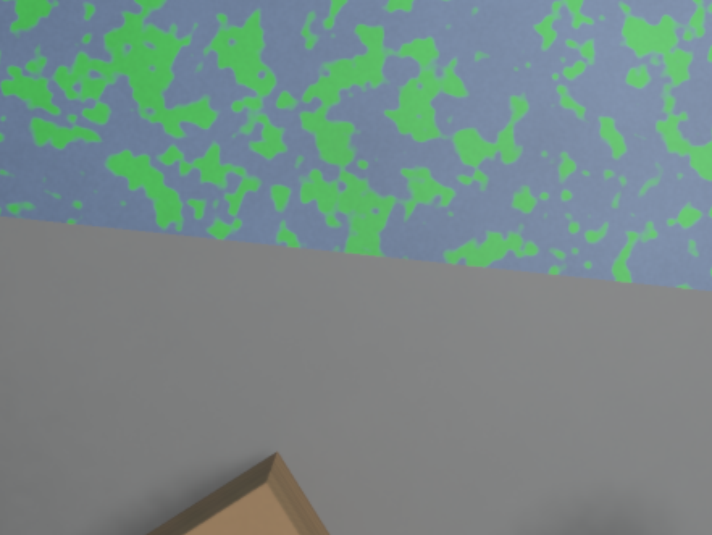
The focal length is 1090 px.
the spot at pixel (91, 236) range from camera (millimeters):
161
the spot at pixel (477, 41) range from camera (millimeters):
165
the spot at pixel (299, 261) range from camera (millimeters):
162
the spot at pixel (464, 58) range from camera (millimeters):
165
the spot at pixel (533, 319) range from camera (millimeters):
162
the spot at pixel (254, 155) range from camera (millimeters):
164
the spot at pixel (446, 391) camera range (millimeters):
162
